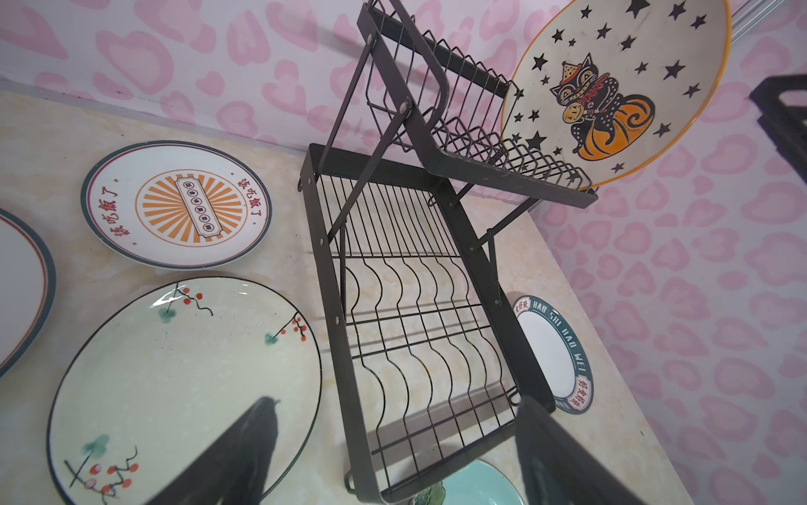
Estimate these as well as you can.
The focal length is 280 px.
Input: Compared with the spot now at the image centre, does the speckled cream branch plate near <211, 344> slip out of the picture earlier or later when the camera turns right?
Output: earlier
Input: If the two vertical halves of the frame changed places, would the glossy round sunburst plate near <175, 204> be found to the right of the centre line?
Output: yes
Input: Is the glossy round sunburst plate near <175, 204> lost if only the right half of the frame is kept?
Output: yes
